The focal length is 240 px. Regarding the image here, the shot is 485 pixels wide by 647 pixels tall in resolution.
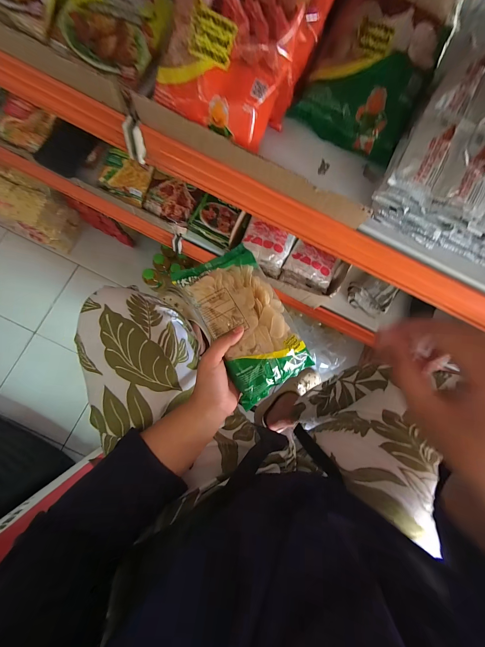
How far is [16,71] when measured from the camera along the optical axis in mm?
256

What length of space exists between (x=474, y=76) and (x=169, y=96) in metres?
0.269

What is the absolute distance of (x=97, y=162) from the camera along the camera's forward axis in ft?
1.590

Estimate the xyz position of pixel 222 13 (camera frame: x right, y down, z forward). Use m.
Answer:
(-0.015, -0.237, 0.185)

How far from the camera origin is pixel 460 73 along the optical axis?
0.698 feet

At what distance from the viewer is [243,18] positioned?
0.608 ft

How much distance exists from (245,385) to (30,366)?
992 mm

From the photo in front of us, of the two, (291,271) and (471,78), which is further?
(291,271)

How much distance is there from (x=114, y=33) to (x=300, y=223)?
0.264 metres

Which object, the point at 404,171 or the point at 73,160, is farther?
the point at 73,160

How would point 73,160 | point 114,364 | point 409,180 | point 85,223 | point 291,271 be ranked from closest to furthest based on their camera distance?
point 409,180, point 114,364, point 291,271, point 73,160, point 85,223

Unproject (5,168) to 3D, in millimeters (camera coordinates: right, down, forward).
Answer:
(-633, -414, 645)

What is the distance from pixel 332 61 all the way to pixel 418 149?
0.130 meters

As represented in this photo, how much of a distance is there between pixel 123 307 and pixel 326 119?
330 millimetres

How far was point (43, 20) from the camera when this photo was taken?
24.0 cm

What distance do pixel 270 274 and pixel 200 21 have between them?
305 mm

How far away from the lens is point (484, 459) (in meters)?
0.135

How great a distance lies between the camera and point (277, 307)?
335mm

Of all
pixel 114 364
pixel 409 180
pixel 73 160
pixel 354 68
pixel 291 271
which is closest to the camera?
pixel 409 180

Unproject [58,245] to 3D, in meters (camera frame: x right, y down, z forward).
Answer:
(-0.620, -0.264, 0.813)

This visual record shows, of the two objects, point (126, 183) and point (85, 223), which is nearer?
point (126, 183)

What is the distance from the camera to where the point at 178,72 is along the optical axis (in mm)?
209

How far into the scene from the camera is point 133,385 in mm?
323
